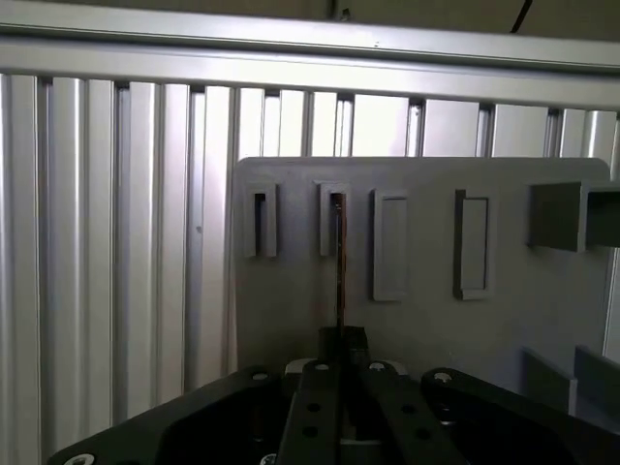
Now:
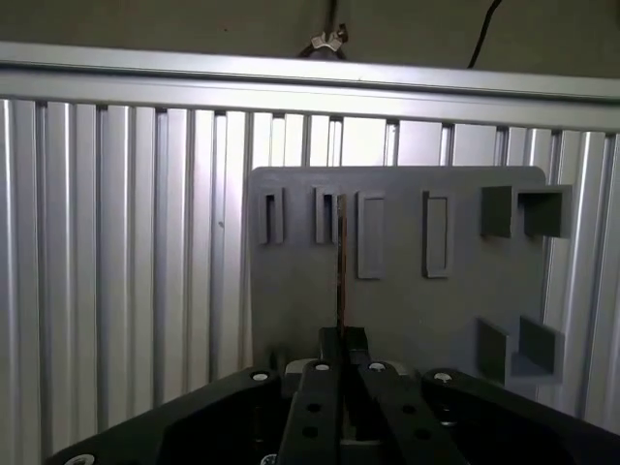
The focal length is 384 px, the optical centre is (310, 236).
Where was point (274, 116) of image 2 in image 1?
[267, 93]
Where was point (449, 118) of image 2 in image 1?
[488, 97]
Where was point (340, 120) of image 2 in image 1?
[350, 99]
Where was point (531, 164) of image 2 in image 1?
[590, 155]
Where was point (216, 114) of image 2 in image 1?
[193, 90]
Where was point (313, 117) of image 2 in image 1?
[316, 95]
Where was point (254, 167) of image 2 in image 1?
[240, 157]
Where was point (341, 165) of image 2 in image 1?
[351, 155]
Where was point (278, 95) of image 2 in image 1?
[272, 66]
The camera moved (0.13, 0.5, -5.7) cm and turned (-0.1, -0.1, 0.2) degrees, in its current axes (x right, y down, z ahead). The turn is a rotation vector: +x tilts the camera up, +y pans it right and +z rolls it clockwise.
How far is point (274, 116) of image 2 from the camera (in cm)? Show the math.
Match in image 1: (267, 93)
Lens distortion: small
With the camera's turn undone = (267, 93) rotated by (0.1, 0.1, -0.2) degrees = (267, 92)
Disparity in y = 92 - 116 = -24 px
Pixels from centre = 92 - 236 = -144 px
Depth = (focal length * move down - pixels from centre * move ahead) / disparity = (384 * 0.5 - (-144) * (-5.7)) / (-24) = (192 - 820.8) / (-24) = -628.8 / (-24) = 26.2 cm
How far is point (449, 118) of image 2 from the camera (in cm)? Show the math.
Match in image 1: (488, 97)
Lens distortion: small
With the camera's turn undone = (488, 97) rotated by (0.1, 0.1, -0.2) degrees = (488, 96)
Disparity in x = 488 - 449 = 39 px
Pixels from centre = 488 - 310 = 178 px
Depth = (focal length * move right - pixels from centre * move ahead) / disparity = (384 * 0.13 - 178 * (-5.7)) / 39 = (49.92 - (-1014.6)) / 39 = 1064.52 / 39 = 27.3 cm
